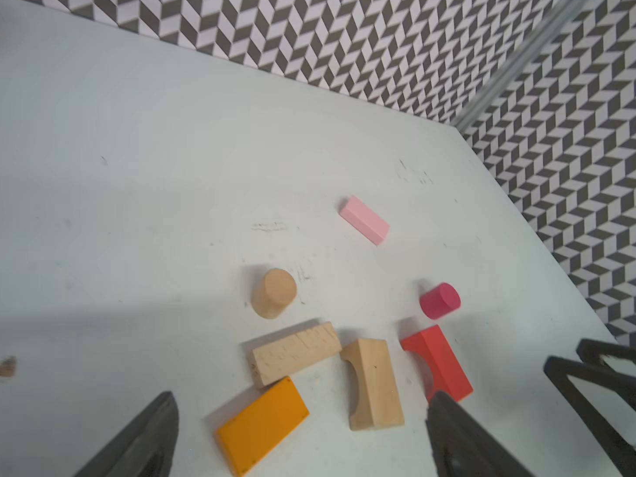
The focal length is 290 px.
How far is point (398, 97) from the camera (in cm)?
67.2
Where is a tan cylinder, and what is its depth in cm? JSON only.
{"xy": [274, 293], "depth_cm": 22.7}
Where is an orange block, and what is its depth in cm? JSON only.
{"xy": [251, 434], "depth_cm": 18.3}
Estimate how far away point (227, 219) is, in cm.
28.4
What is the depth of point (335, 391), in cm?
23.7
